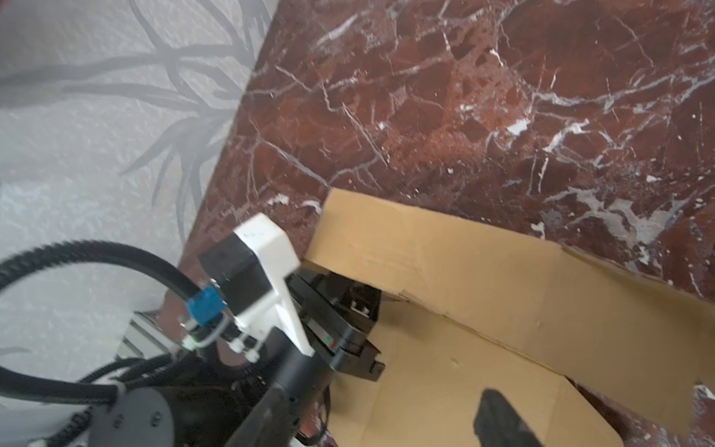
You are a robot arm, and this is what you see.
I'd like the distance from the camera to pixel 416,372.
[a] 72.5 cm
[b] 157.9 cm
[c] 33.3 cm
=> c
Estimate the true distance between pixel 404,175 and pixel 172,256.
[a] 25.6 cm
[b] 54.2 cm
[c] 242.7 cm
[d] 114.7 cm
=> b
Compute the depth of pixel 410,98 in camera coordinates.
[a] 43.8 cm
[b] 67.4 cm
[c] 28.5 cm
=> a
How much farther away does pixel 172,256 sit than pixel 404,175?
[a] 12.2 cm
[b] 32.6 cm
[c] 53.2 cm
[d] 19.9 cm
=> b
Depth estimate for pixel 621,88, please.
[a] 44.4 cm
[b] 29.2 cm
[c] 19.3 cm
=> b
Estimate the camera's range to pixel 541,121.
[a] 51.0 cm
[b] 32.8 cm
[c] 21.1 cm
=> b
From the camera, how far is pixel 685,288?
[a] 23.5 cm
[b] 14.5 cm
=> a
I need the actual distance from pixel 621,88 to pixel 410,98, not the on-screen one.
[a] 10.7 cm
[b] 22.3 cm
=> b
